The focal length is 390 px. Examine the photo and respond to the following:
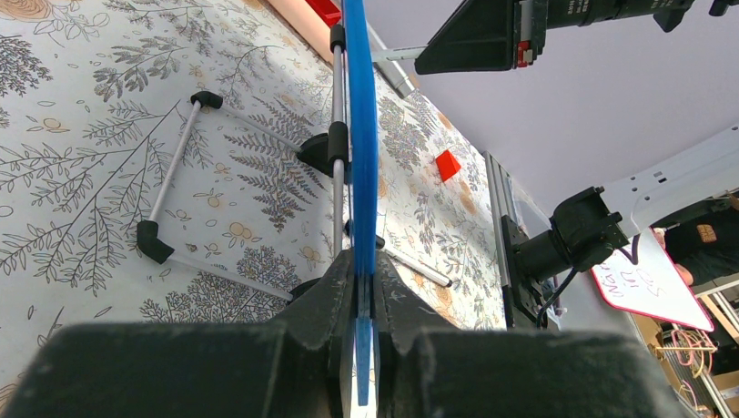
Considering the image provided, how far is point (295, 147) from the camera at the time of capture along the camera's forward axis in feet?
1.174

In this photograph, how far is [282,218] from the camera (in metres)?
0.304

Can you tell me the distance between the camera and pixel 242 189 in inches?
11.44

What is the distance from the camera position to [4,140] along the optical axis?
0.195m

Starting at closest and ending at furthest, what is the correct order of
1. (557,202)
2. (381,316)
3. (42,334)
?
1. (381,316)
2. (42,334)
3. (557,202)

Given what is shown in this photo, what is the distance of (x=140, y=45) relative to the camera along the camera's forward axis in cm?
29.7

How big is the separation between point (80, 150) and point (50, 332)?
0.105 meters

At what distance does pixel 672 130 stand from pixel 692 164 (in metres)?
0.375

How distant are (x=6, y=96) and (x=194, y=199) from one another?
0.107 metres

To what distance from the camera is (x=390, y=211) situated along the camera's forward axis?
16.69 inches

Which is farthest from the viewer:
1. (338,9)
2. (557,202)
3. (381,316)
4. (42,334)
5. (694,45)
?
(557,202)

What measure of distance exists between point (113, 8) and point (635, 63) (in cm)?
78.8

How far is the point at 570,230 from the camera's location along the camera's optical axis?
1.721 feet

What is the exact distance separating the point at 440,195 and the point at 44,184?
17.19 inches

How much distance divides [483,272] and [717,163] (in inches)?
11.41

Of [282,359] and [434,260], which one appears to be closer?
[282,359]

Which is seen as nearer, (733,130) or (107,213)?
(107,213)

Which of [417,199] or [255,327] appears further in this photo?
[417,199]

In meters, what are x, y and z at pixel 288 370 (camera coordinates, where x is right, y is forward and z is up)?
(-0.008, 0.037, -0.016)

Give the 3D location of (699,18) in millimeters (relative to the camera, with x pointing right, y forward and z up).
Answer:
(543, 641, 313)

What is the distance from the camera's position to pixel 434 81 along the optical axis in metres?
0.760

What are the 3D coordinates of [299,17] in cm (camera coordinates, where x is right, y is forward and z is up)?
(-8.6, 48.2, 23.6)

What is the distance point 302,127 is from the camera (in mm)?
392
